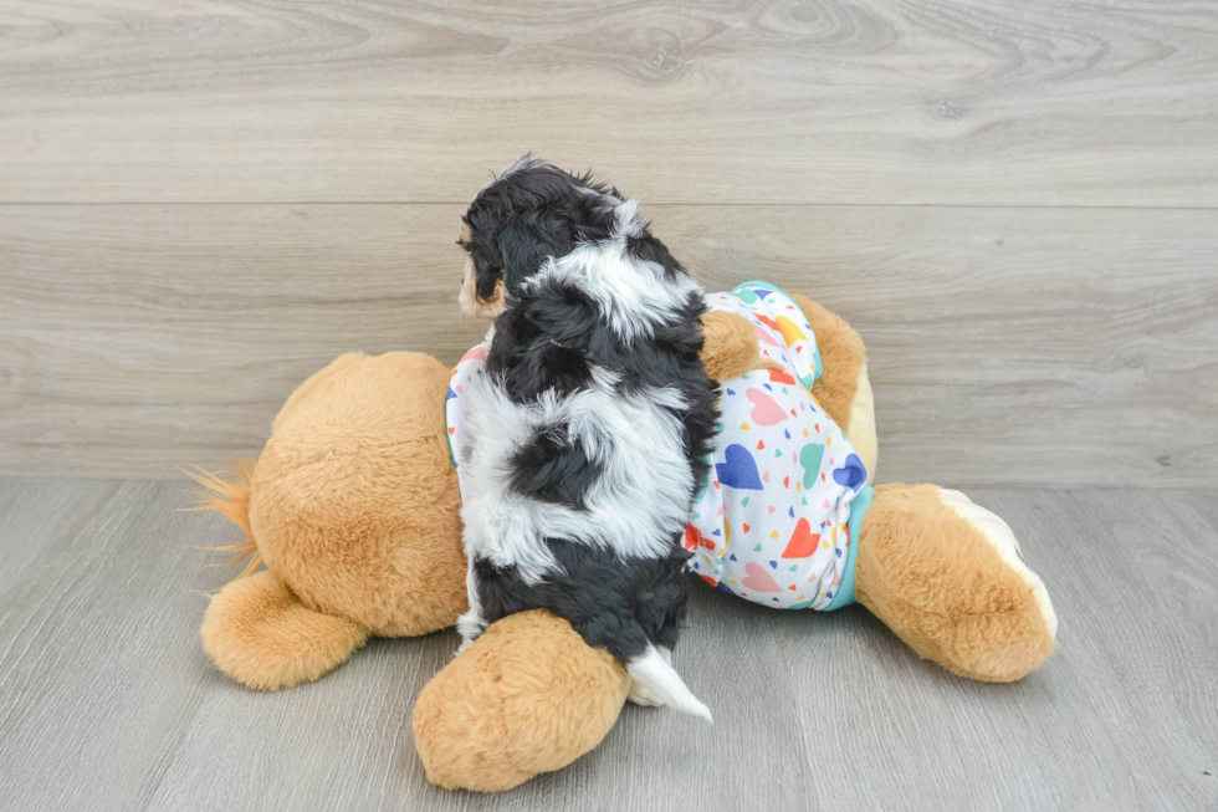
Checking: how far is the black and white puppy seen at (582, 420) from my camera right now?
58.0cm
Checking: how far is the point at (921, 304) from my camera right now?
81.0cm
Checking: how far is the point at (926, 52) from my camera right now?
74.6cm
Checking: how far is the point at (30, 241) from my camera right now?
81.3cm
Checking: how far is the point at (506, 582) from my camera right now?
59.7cm
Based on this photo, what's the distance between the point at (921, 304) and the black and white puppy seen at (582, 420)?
33.4cm
